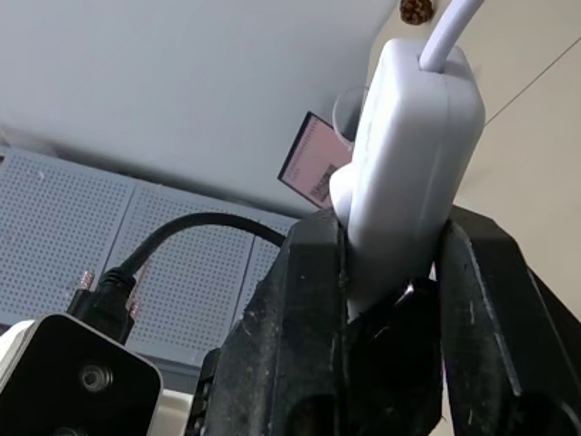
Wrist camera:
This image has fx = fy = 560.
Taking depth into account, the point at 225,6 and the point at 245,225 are 0.606 meters apart.
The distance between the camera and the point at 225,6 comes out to 0.793 meters.
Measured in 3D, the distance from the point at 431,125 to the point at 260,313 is 0.032 meters.
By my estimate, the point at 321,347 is 0.062 meters from the camera.
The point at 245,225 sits 0.277 meters from the camera.
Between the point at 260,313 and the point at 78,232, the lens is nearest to the point at 260,313.
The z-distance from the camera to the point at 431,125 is 0.071 meters.
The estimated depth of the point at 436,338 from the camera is 0.085 meters.
